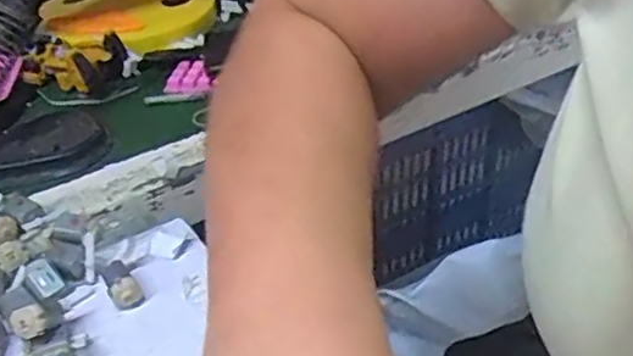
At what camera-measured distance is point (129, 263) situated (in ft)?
1.461

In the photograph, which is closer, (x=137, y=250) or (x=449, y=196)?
(x=137, y=250)

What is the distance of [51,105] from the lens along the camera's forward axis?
613 mm

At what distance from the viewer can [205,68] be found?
2.090 feet

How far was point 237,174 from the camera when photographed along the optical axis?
0.275 metres

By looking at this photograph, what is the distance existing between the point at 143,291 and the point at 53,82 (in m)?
0.305

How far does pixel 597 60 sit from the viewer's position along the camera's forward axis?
0.256 metres

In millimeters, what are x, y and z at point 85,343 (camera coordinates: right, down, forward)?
(-127, 91, 383)

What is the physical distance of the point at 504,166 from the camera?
1250mm

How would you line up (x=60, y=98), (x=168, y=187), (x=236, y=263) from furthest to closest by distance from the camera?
(x=60, y=98)
(x=168, y=187)
(x=236, y=263)

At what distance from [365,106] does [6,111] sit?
423 mm

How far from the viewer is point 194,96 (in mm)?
614

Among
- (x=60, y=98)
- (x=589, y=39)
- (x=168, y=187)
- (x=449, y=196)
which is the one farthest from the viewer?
(x=449, y=196)

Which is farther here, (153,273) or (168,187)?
(168,187)

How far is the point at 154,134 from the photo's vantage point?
1.848ft

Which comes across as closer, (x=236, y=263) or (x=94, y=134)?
(x=236, y=263)

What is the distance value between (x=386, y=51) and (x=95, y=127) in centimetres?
31.3

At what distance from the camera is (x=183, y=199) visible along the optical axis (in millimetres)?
510

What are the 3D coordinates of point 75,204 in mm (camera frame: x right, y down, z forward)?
(-163, 18, 473)

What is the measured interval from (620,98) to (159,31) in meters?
0.538

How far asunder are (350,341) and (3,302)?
27.2cm

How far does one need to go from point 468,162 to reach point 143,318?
0.897 m

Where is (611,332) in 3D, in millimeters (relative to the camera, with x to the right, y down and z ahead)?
(95, 50, 242)
